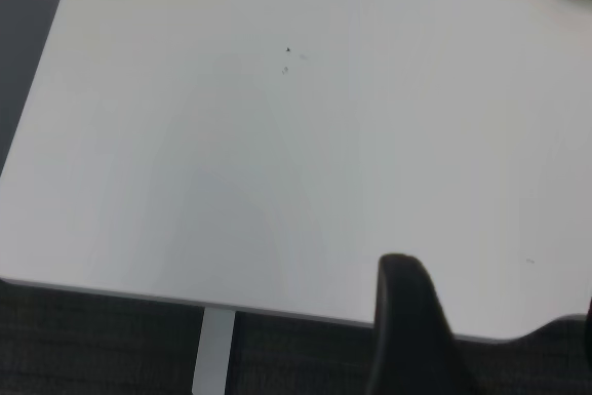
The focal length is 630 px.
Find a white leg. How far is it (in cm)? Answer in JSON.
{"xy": [212, 361], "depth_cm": 111.1}
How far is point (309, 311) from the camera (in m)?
0.47
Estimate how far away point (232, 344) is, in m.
1.14
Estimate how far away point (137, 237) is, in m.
0.50
